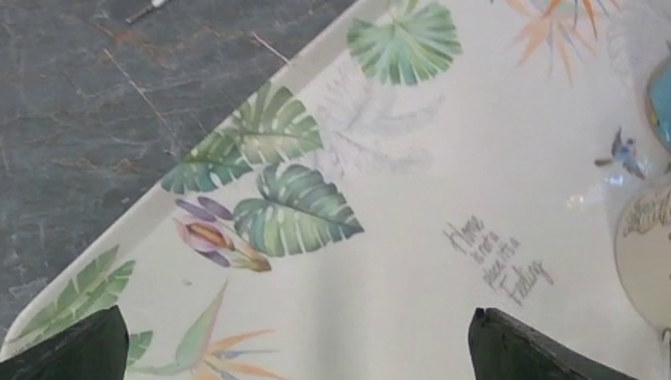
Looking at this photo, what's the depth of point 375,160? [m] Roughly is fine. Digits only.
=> 0.35
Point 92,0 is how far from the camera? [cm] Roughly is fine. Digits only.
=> 38
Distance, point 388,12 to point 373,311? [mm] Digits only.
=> 187
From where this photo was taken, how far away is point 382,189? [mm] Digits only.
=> 347
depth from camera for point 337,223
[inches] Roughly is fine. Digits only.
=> 13
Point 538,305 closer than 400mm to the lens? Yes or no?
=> yes
